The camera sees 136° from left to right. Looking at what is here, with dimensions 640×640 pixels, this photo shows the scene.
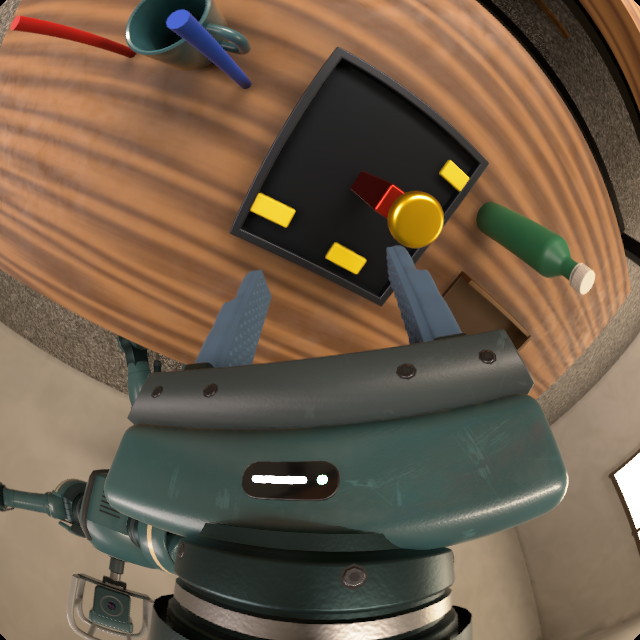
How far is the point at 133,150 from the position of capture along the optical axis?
0.724 ft

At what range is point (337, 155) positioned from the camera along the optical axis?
21.9 cm

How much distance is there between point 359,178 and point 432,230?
0.406 feet

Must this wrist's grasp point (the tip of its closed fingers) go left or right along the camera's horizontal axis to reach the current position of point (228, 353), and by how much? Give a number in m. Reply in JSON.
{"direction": "left", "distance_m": 0.038}

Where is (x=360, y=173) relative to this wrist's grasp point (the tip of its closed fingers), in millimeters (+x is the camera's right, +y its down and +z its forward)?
(35, -110, 75)

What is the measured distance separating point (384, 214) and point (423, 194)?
45 millimetres

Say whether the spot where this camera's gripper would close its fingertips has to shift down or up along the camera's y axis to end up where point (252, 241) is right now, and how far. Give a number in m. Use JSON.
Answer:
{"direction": "up", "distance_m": 0.051}

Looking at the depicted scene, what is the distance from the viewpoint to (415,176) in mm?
232

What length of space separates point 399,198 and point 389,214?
10 millimetres

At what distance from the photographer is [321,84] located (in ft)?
0.555

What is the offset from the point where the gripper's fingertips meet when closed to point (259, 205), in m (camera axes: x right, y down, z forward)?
(-0.060, -0.081, 0.084)

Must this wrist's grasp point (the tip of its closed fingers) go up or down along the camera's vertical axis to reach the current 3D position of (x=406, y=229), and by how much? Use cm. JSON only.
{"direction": "up", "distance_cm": 2.1}

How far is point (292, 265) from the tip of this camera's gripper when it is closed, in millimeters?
191

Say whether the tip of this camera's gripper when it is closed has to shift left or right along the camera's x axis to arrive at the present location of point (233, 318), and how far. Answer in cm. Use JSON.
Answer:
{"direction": "left", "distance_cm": 4.1}

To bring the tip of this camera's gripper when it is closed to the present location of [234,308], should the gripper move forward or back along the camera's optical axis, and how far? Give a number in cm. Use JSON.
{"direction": "back", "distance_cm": 3.0}

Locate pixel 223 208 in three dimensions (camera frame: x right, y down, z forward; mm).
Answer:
(-112, -129, 282)

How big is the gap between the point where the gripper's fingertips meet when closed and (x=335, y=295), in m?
0.214

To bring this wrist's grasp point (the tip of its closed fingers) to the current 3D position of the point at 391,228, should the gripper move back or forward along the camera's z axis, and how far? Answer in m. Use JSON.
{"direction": "back", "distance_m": 0.018}

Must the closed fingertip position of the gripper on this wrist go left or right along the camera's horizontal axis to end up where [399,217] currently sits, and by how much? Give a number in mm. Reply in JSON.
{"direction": "right", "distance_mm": 37}

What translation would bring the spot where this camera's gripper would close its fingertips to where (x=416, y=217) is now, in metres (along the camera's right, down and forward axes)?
(0.047, -0.026, -0.024)
